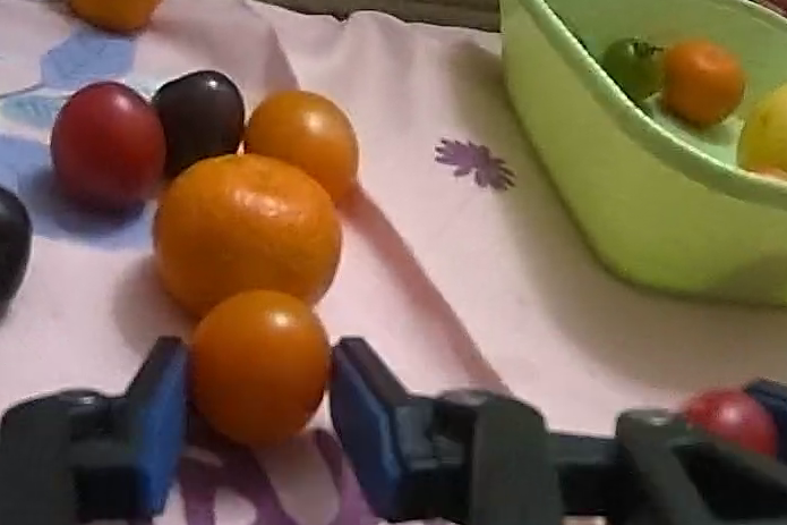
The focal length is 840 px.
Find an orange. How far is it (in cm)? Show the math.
Position in the image: (259, 364)
Edges: (254, 289), (267, 446)
Span in the image = sqrt((267 - 254)^2 + (446 - 289)^2) = 158 px
True span: about 2.9 cm
Distance = focal length * true span / span in the image = 840 * 2.9 / 158 = 15.4 cm
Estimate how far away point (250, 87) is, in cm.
26.4
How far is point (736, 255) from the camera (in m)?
0.206
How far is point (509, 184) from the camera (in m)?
0.252
